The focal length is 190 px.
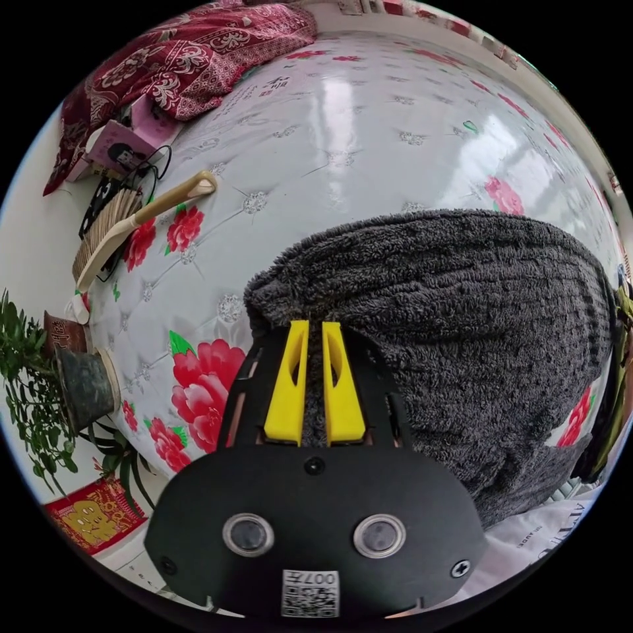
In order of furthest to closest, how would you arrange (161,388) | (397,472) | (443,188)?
1. (161,388)
2. (443,188)
3. (397,472)

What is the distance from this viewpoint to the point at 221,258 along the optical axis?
0.206m

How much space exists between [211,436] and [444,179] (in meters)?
0.482

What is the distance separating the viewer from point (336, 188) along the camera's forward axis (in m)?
0.185

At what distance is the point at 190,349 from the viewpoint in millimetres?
214

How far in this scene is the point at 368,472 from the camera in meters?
0.044

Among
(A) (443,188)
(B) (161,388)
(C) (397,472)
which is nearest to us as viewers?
(C) (397,472)

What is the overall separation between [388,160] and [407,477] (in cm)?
29.3

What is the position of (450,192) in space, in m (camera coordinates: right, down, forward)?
(0.163, -0.161, 0.164)

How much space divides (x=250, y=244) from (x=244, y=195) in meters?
0.079

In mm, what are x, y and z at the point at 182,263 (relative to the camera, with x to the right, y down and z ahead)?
(-199, -83, 217)

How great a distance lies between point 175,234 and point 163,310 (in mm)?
121

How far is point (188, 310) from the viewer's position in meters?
0.214

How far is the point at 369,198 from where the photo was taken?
0.180m

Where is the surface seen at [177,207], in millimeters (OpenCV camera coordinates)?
(-239, -191, 221)

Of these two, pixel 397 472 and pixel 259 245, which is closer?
pixel 397 472

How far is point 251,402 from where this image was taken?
6.9 centimetres

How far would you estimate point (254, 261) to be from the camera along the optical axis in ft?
0.652

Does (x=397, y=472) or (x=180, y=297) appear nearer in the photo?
(x=397, y=472)

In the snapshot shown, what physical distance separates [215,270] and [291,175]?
0.507 feet

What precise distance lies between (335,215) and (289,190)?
7.2 cm

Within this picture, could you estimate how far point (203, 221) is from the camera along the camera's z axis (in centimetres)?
21.2
